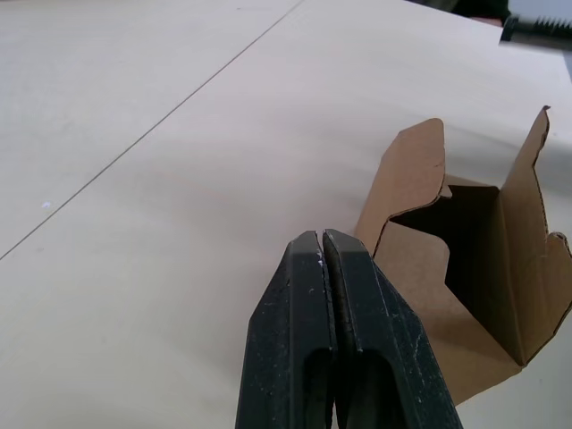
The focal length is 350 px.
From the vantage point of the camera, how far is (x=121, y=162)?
0.265 meters

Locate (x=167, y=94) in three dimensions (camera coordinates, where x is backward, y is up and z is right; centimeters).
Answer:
(-32.3, 11.0, -10.9)

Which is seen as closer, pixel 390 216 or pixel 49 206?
pixel 390 216

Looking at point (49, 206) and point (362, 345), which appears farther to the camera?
point (49, 206)

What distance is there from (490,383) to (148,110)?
1.006ft

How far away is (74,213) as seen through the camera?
0.231 m

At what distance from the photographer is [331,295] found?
0.068m

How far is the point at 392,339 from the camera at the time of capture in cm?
5.9

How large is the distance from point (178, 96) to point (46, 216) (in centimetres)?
15.8

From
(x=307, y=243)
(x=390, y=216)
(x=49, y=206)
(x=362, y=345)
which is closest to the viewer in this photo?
(x=362, y=345)

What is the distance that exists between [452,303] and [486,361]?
0.73 inches

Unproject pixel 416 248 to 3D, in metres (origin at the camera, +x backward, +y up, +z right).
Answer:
(-0.115, -0.011, 0.042)

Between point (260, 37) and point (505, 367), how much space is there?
0.425 metres

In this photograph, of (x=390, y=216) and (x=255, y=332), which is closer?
(x=255, y=332)

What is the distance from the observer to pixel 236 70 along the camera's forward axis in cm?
36.6

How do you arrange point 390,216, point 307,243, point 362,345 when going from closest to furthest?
point 362,345 → point 307,243 → point 390,216

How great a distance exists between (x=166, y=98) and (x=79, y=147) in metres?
0.089

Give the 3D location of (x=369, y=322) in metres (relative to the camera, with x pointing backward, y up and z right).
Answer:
(-0.060, -0.019, 0.014)

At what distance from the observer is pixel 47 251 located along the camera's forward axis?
0.694ft

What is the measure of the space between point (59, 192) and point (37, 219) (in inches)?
0.96

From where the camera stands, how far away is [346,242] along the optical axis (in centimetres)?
8.1

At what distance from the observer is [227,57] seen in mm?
378

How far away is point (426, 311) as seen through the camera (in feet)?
0.355
